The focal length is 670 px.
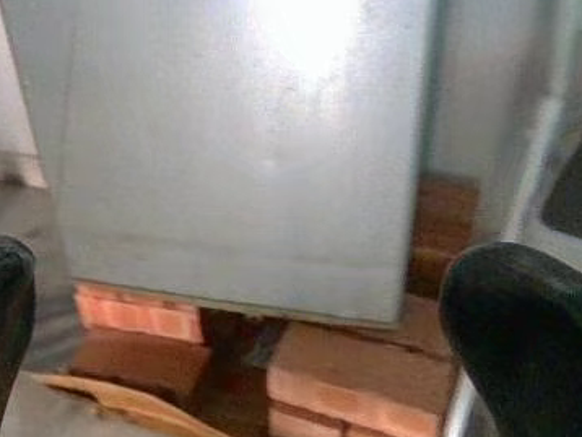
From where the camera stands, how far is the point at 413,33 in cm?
62.9

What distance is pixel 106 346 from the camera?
1.01 m

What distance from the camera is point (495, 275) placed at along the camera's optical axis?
0.09 metres

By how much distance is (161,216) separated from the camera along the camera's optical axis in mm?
829

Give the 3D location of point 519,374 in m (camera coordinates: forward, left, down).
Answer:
(0.089, -0.029, 0.020)

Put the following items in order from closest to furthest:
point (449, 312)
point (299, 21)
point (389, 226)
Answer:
point (449, 312) < point (299, 21) < point (389, 226)

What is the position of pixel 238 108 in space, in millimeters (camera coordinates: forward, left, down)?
(717, 58, -119)

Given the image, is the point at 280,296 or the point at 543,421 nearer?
the point at 543,421

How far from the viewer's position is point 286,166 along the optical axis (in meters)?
0.74

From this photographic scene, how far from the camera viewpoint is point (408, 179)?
72.0cm

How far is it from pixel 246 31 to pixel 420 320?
1.476 feet

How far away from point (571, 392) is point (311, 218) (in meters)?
0.70

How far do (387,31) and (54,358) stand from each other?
770mm

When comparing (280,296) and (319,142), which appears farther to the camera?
(280,296)

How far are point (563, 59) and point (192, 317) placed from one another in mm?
595

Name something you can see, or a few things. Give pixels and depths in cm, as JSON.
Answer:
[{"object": "silver fridge", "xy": [234, 69], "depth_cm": 68.3}]

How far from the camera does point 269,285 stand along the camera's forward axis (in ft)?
2.77

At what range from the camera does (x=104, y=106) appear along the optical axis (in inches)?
29.83
